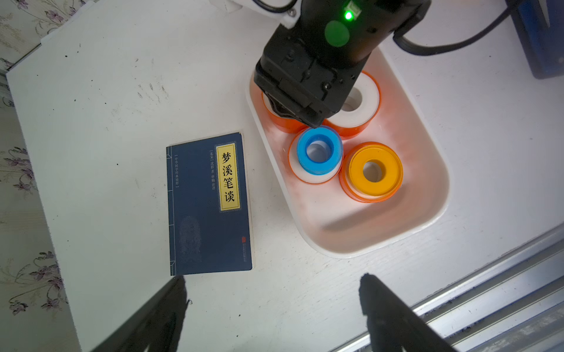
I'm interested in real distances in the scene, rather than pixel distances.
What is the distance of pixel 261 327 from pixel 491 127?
38.2 cm

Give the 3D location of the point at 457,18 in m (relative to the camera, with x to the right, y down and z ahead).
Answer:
(0.244, -0.198, 0.269)

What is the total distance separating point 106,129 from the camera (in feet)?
1.161

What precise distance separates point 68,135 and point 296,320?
1.626 ft

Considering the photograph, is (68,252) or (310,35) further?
(68,252)

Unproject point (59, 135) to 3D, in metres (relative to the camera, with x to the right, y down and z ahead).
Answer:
(-0.415, -0.068, 0.372)

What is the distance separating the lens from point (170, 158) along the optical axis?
31.3 cm

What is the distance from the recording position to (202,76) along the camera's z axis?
0.332 m

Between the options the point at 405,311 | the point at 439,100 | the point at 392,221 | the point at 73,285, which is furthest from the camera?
the point at 73,285

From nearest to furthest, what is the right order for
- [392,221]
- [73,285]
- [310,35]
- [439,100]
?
[310,35], [392,221], [439,100], [73,285]

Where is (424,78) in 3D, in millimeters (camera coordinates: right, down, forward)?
(197, -121, 266)

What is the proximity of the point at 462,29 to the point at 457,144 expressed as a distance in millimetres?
151

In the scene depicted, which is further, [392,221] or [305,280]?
[305,280]

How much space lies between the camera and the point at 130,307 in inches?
11.86

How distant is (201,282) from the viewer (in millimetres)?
287

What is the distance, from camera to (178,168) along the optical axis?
0.308 m

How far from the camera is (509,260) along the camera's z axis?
22.8cm

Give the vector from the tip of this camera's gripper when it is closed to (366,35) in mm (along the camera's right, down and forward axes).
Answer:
(47, -120, 11)

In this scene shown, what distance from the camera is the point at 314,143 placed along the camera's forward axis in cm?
24.7

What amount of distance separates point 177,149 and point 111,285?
0.229 meters

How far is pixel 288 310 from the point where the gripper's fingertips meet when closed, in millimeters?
206

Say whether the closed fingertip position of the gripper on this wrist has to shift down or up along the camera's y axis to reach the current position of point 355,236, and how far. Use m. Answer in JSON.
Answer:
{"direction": "down", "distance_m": 0.022}

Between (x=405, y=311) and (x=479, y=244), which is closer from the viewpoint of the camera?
(x=405, y=311)

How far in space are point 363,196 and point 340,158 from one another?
50 millimetres

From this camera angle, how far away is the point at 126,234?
31.9 cm

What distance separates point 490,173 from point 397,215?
12.3 cm

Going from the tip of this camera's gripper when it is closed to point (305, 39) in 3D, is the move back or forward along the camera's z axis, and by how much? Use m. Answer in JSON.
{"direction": "forward", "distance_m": 0.037}
